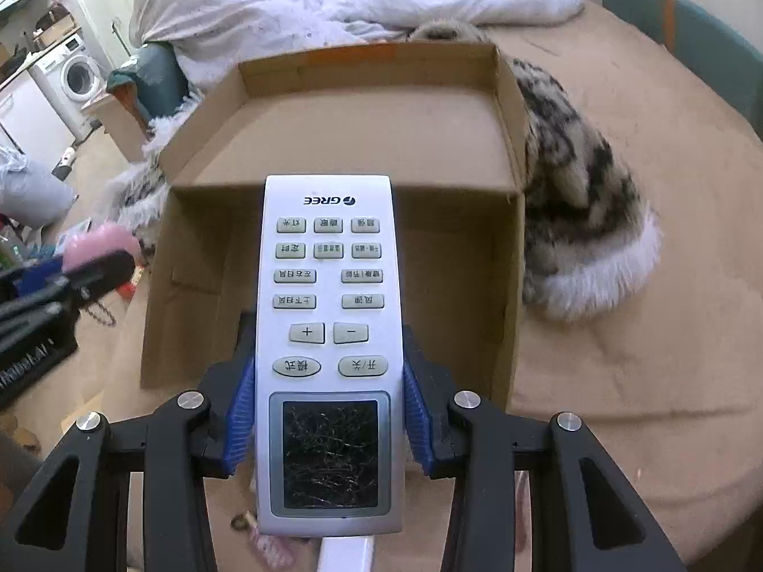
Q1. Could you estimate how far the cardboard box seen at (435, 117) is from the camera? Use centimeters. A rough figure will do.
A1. Maybe 27 centimeters.

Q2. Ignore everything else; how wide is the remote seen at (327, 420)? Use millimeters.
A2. Something like 41 millimeters.

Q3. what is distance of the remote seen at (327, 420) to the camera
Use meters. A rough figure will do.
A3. Roughly 0.09 meters from the viewpoint.

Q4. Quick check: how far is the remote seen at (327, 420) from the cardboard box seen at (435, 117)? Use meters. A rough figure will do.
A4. About 0.26 meters apart.

